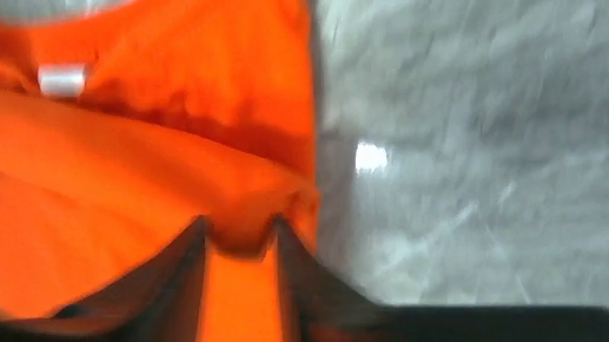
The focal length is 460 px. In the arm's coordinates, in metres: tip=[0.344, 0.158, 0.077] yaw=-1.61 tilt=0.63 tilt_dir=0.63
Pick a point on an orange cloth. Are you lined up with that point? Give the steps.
Orange cloth: pixel (189, 124)
Where the gripper would land if lowered vertically: (280, 186)
Offset right in the image: about -0.049 m
Offset up in the image: about 0.015 m
Image right, in the arm's axes = (cos(yaw), sin(yaw)) = (cos(-1.61), sin(-1.61)) = (-0.039, -0.999)
Image up, in the arm's axes = (-sin(yaw), cos(yaw)) = (0.999, -0.039)
Move = offset right * image right + offset up * image up = -0.049 * (-0.039, -0.999) + 0.015 * (0.999, -0.039) = (0.017, 0.048) m
Goal = tip + move = (0.344, 0.158) + (0.017, 0.048) = (0.361, 0.206) m
Distance to move = sqrt(0.017^2 + 0.048^2) = 0.051 m
Lined up (within 0.02 m)? 0.051 >= 0.02, so no
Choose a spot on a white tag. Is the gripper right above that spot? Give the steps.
White tag: pixel (60, 80)
Where the gripper would land if lowered vertically: (280, 186)
Offset right in the image: about -0.112 m
Offset up in the image: about 0.031 m
Image right, in the arm's axes = (cos(yaw), sin(yaw)) = (cos(-1.61), sin(-1.61)) = (-0.039, -0.999)
Image up, in the arm's axes = (-sin(yaw), cos(yaw)) = (0.999, -0.039)
Move = offset right * image right + offset up * image up = -0.112 * (-0.039, -0.999) + 0.031 * (0.999, -0.039) = (0.035, 0.111) m
Goal = tip + move = (0.344, 0.158) + (0.035, 0.111) = (0.379, 0.269) m
Distance to move = sqrt(0.035^2 + 0.111^2) = 0.116 m
Lined up (within 0.02 m)? 0.116 >= 0.02, so no
